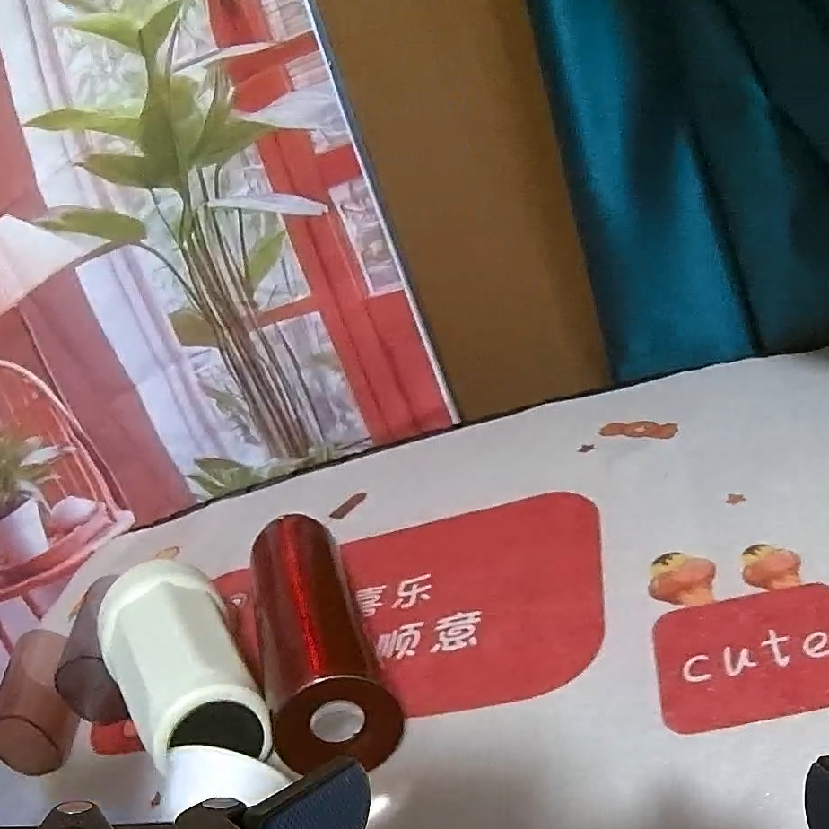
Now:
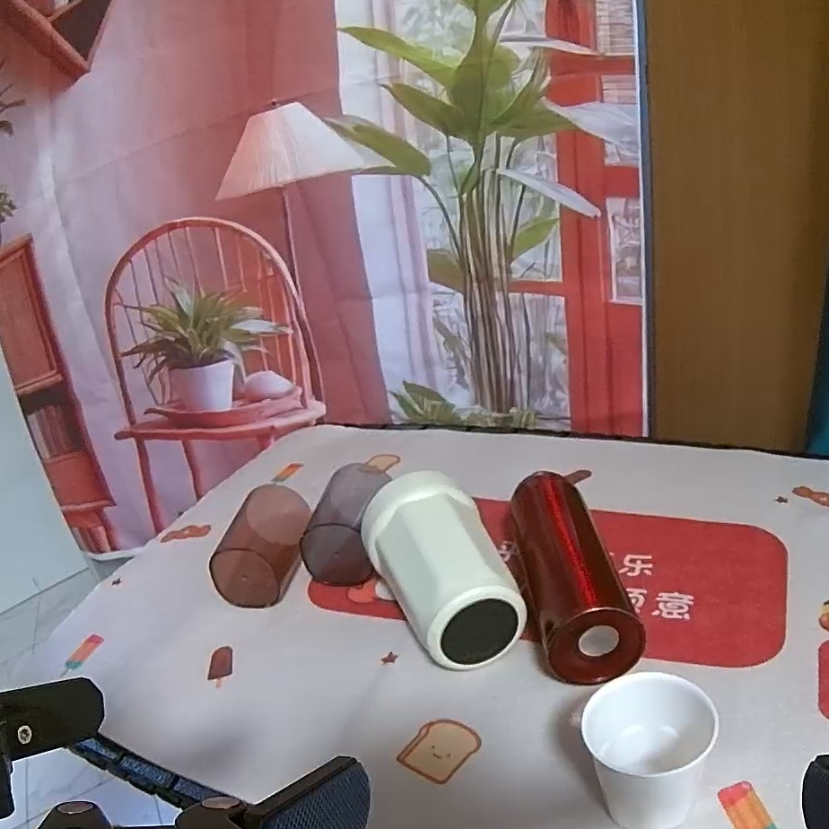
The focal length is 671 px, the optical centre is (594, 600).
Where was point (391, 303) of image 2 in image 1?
[154, 383]
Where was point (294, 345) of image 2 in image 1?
[82, 462]
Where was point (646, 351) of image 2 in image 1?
[424, 336]
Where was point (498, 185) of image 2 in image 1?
[213, 219]
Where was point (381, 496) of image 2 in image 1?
[104, 608]
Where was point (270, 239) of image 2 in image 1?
[23, 362]
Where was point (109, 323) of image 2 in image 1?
out of view
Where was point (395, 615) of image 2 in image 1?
hidden
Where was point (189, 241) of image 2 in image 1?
out of view
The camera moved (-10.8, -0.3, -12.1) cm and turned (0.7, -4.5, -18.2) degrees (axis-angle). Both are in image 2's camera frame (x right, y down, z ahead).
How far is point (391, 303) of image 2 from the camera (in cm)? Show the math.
Match in image 1: (154, 383)
Lens distortion: too large to triangulate
Depth by eye ≈ 85.2 cm
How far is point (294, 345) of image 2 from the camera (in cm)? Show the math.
Match in image 1: (82, 462)
Lens distortion: too large to triangulate
Depth by eye ≈ 89.3 cm
